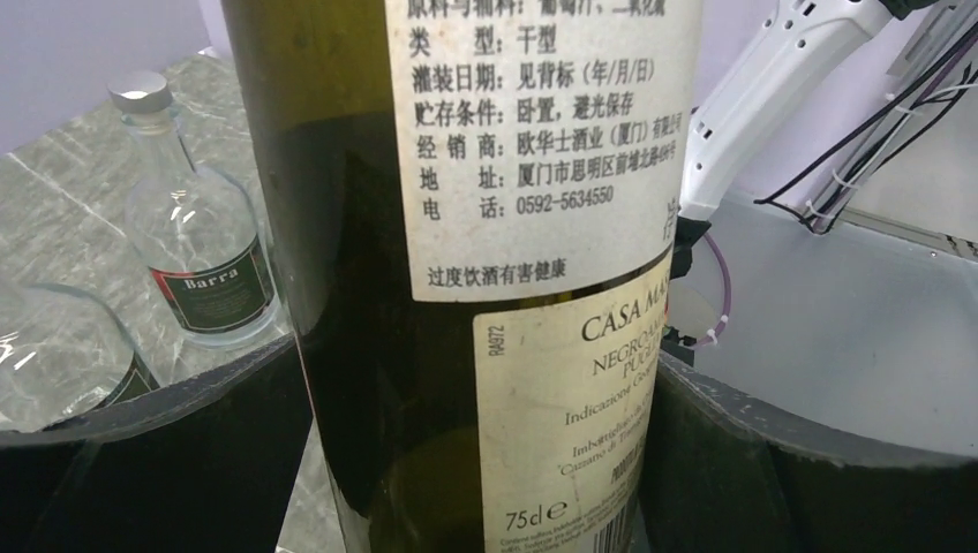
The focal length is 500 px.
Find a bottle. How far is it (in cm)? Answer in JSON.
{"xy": [192, 224], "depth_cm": 36.9}
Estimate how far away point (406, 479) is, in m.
0.087
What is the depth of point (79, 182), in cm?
57.9
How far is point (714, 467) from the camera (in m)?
0.084
